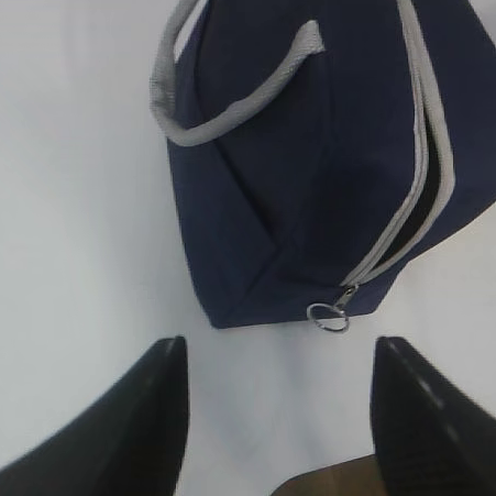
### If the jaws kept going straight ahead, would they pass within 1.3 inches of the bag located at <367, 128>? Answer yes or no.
No

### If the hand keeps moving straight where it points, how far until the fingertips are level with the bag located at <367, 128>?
4.5 inches

